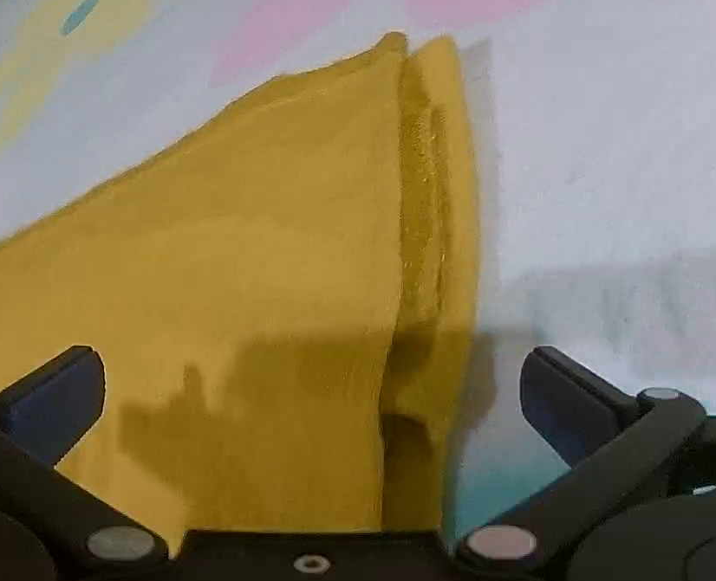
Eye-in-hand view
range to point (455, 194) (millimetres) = 194
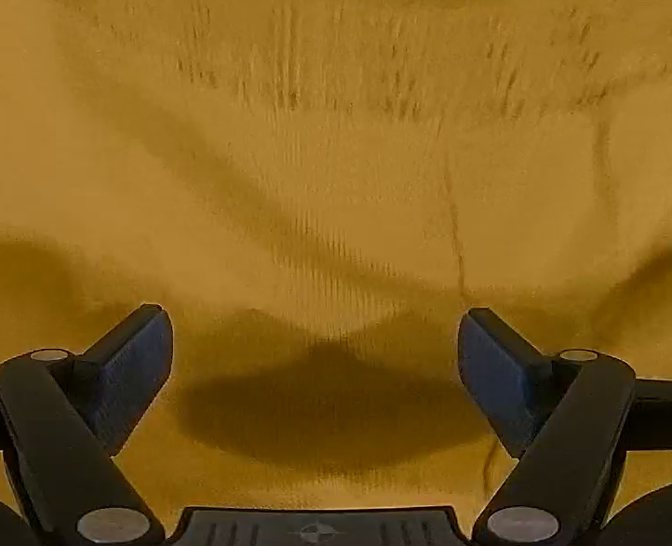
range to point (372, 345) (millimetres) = 174
